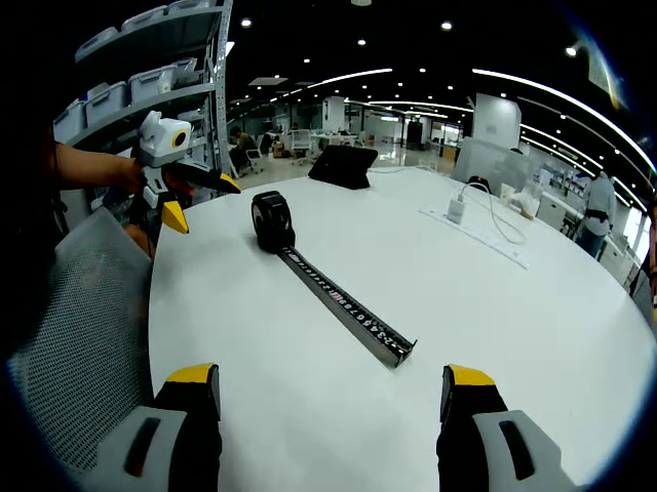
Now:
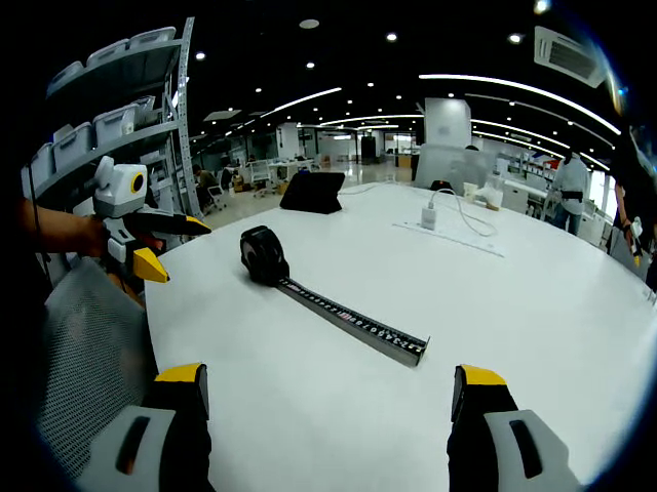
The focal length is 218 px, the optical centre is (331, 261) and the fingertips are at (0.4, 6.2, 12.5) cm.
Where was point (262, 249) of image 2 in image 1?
[269, 214]
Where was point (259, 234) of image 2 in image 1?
[269, 198]
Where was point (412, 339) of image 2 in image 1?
[398, 337]
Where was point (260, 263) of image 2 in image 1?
[265, 228]
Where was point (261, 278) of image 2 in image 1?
[265, 243]
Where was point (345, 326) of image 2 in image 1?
[334, 307]
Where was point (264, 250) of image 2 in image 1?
[271, 216]
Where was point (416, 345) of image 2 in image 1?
[401, 345]
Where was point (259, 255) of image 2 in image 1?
[265, 220]
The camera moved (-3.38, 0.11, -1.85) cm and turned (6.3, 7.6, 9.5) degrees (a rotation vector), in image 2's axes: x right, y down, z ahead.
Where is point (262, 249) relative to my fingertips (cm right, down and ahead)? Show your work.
Match in image 1: (269, 214)
Lens distortion: small
Corrected for the turn = (269, 214) rotated by (-6.3, -7.6, -9.5) degrees = (232, 250)
Shift in x = 232 − 262 = -30 px
Pixels from centre = 232 − 331 = -99 px
Depth = (focal length × move right − pixels from centre × move ahead) ÷ shift = (218 × (-3.38) − (-99) × (-1.85)) ÷ (-30) = (-736.84 − 183.15) ÷ (-30) = -919.99 ÷ (-30) = 30.7 cm
Right of the camera ≈ -10.1 cm
Down from the camera ≈ -1.7 cm
From the fingertips = (right, down, depth) − fingertips = (-10.1, -1.7, 30.7) − (0.4, 6.2, 12.5) = (-10.5, -7.9, 18.2) cm
Between the fingers? no
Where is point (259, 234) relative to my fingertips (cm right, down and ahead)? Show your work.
Match in image 1: (269, 198)
Lens distortion: small
Corrected for the turn = (269, 198) rotated by (-6.3, -7.6, -9.5) degrees = (230, 234)
Shift in x = 230 − 259 = -29 px
Pixels from centre = 230 − 331 = -101 px
Depth = (focal length × move right − pixels from centre × move ahead) ÷ shift = (218 × (-3.38) − (-101) × (-1.85)) ÷ (-29) = (-736.84 − 186.85) ÷ (-29) = -923.69 ÷ (-29) = 31.9 cm
Right of the camera ≈ -11.0 cm
Down from the camera ≈ -4.2 cm
From the fingertips = (right, down, depth) − fingertips = (-11.0, -4.2, 31.9) − (0.4, 6.2, 12.5) = (-11.4, -10.4, 19.4) cm
Between the fingers? no
